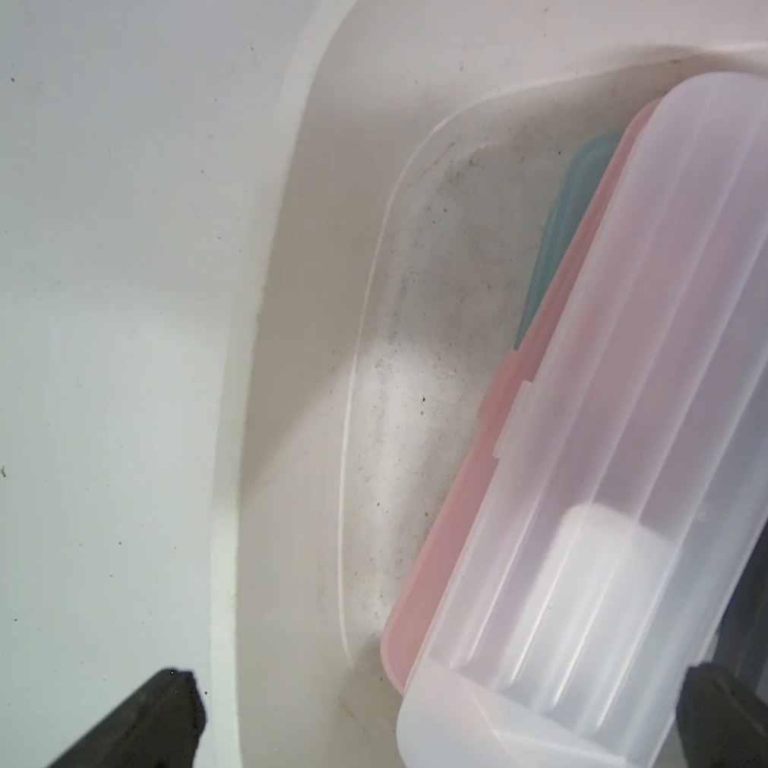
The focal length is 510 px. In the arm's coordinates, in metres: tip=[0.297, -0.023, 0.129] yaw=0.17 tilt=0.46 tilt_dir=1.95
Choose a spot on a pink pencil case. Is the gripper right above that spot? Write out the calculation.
Pink pencil case: at (427, 583)
Going straight down, the gripper lands at: (464, 575)
Error right in the image ≈ -0.013 m
Error up in the image ≈ -0.006 m
Image right, in the arm's axes = (cos(yaw), sin(yaw)) = (cos(0.17), sin(0.17)) = (0.986, 0.169)
Image up, in the arm's axes = (-sin(yaw), cos(yaw)) = (-0.169, 0.986)
Move = error right × image right + error up × image up = -0.013 × (0.986, 0.169) + (-0.006) × (-0.169, 0.986) = (-0.012, -0.008) m
Target = tip + move = (0.297, -0.023) + (-0.012, -0.008) = (0.285, -0.031) m
Distance to move = √((-0.012)² + (-0.008)²) = 0.014 m
Lined up (within 0.02 m)? 0.014 < 0.02, so yes
